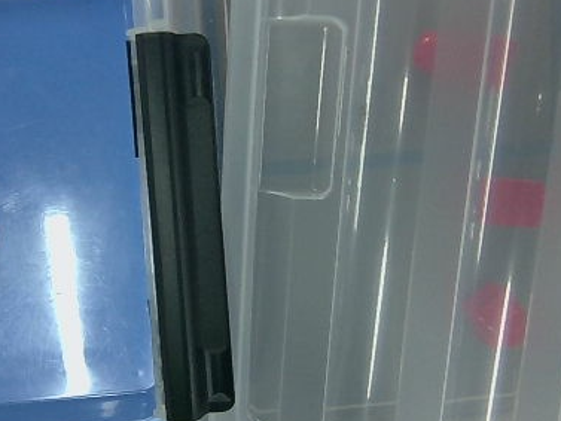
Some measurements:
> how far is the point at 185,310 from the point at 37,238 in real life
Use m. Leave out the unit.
0.20
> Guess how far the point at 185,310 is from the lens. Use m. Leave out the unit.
0.31
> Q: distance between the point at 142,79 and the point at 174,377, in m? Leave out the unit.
0.13
